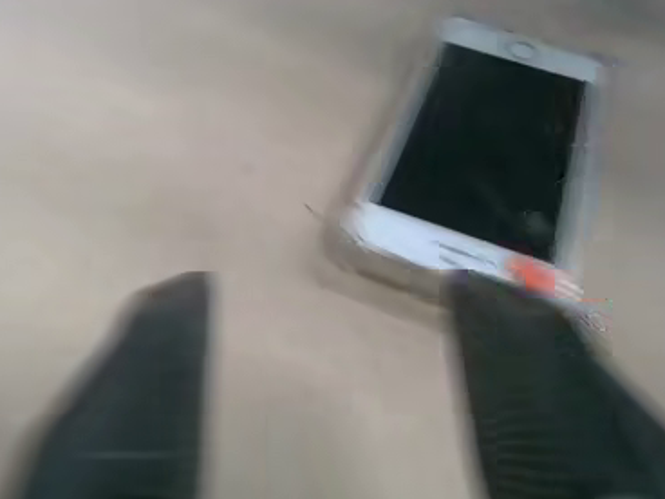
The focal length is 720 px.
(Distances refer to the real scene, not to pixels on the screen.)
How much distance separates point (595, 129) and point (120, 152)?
141mm

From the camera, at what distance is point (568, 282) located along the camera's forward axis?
17.8cm

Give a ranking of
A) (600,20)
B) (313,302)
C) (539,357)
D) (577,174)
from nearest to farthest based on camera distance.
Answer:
1. (539,357)
2. (313,302)
3. (577,174)
4. (600,20)

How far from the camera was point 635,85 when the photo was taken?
245mm

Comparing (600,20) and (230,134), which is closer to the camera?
(230,134)

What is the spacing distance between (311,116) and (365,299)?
67 millimetres

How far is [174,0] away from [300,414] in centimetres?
16.1

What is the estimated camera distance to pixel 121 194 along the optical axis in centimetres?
17.3

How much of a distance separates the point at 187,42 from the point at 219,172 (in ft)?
0.198

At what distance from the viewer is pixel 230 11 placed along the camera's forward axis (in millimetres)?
238

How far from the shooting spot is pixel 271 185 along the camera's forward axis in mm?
186

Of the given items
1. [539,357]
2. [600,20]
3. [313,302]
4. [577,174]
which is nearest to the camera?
[539,357]

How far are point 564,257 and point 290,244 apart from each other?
6.9 cm

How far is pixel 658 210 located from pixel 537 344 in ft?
0.462

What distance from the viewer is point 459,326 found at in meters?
0.099

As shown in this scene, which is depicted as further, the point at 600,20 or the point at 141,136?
the point at 600,20

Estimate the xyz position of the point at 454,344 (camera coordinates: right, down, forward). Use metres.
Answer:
(0.016, 0.013, 0.098)

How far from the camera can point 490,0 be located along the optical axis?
27.0cm

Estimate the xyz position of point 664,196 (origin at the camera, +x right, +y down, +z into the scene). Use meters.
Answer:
(0.092, -0.015, 0.208)

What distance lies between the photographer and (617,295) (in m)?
0.178

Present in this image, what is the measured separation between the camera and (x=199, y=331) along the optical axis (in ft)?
0.280

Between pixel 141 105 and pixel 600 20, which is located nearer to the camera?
pixel 141 105

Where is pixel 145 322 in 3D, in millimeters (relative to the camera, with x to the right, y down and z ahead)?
(-23, 9, 85)
